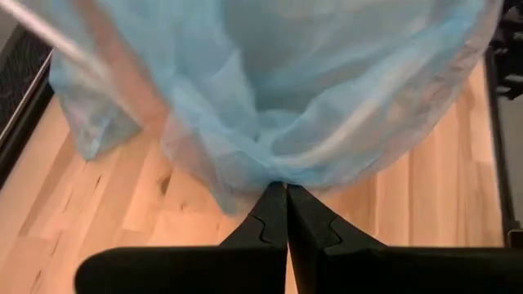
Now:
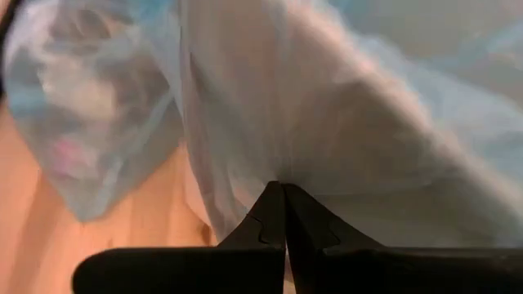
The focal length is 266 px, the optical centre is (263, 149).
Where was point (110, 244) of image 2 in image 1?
[99, 180]
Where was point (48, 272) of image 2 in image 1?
[60, 188]
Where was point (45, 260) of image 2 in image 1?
[60, 180]
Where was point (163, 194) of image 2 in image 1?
[142, 151]
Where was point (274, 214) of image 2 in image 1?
on the gripper
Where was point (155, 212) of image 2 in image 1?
[133, 163]
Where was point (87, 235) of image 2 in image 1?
[86, 170]
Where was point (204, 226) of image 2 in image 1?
[165, 180]
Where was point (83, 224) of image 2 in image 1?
[86, 162]
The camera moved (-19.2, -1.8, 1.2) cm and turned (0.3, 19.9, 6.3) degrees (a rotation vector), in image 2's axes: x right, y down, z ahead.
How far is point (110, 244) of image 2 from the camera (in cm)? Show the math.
Same point in image 1: (99, 180)
Lens distortion: small
Corrected for the turn = (99, 180) rotated by (-0.3, -19.9, -6.3) degrees = (-65, 224)
Disparity in x = -65 − 110 = -175 px
Pixels from centre = -65 − 263 = -328 px
Depth = (focal length × move right − pixels from centre × move ahead) ÷ disparity = (266 × (-19.2) − (-328) × 1.2) ÷ (-175) = (-5107.2 − (-393.6)) ÷ (-175) = -4713.6 ÷ (-175) = 26.9 cm
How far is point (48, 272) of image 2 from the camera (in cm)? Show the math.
Same point in image 1: (60, 188)
Lens distortion: small
Corrected for the turn = (60, 188) rotated by (-0.3, -19.9, -6.3) degrees = (-141, 247)
Disparity in x = -141 − 48 = -189 px
Pixels from centre = -141 − 263 = -404 px
Depth = (focal length × move right − pixels from centre × move ahead) ÷ disparity = (266 × (-19.2) − (-404) × 1.2) ÷ (-189) = (-5107.2 − (-484.8)) ÷ (-189) = -4622.4 ÷ (-189) = 24.5 cm
